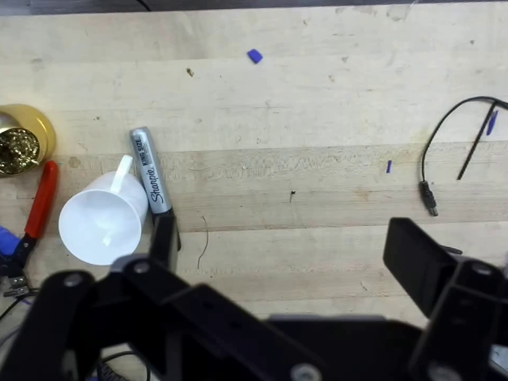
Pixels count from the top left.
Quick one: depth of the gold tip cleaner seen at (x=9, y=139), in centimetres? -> 34.6
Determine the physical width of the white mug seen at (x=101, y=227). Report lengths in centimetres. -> 9.0
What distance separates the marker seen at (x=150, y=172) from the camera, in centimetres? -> 39.4
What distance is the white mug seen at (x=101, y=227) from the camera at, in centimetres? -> 34.4
